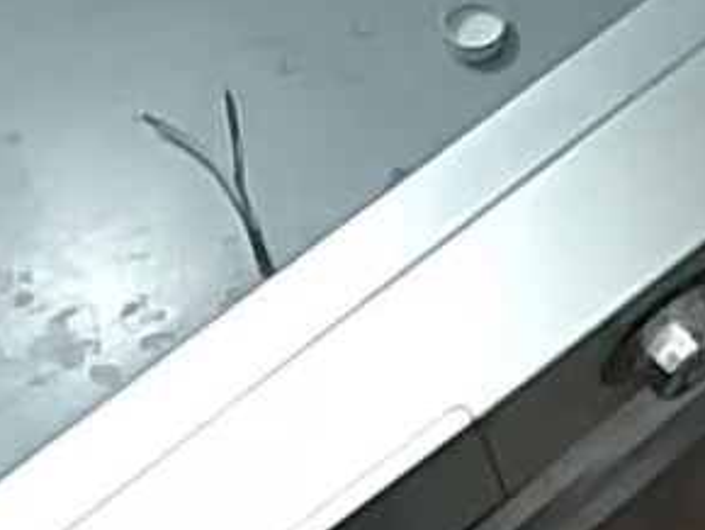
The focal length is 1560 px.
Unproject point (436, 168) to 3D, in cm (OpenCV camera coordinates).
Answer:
(3.2, -3.7, 59.6)

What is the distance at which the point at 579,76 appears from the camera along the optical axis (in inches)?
23.37

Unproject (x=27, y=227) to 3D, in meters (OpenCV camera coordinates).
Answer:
(-0.122, -0.015, 0.599)

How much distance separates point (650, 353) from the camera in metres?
0.588

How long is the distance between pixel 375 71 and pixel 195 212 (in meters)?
0.088

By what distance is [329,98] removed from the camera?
60.4 cm

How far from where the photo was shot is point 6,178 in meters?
0.607

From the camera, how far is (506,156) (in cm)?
59.5

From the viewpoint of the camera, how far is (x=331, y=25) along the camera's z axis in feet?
2.010

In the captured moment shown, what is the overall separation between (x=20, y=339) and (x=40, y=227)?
0.142 feet

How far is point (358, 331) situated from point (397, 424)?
4.7 centimetres

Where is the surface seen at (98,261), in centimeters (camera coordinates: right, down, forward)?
(-9.5, -0.2, 59.3)

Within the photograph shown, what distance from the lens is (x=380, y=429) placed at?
0.742m

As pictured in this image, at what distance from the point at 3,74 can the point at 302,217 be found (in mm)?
134

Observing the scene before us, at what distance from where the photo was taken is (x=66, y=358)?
23.05 inches

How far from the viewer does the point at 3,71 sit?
2.036ft

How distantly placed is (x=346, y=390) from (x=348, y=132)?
0.595ft
